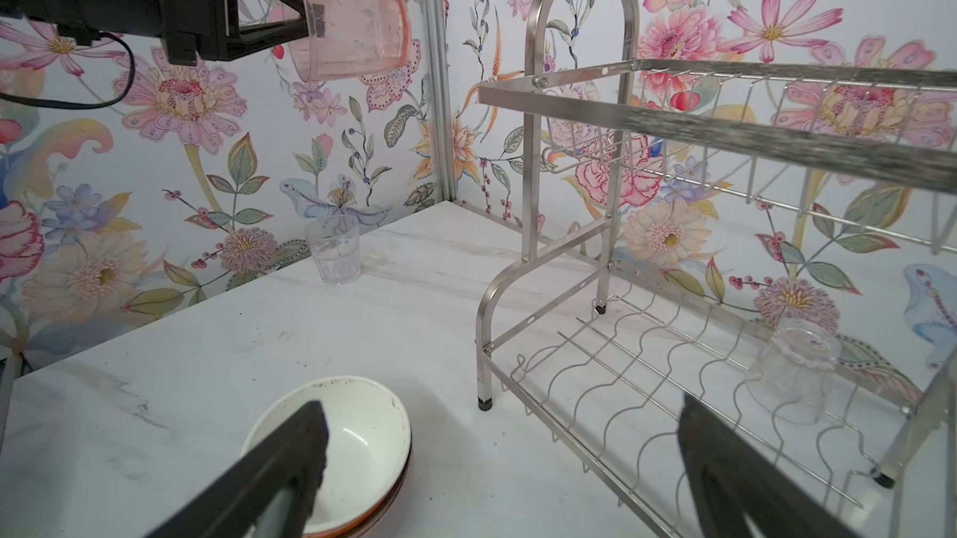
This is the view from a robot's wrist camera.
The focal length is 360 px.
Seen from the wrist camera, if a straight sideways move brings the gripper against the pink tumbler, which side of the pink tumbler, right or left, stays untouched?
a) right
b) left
b
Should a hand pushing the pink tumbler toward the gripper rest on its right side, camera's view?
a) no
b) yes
a
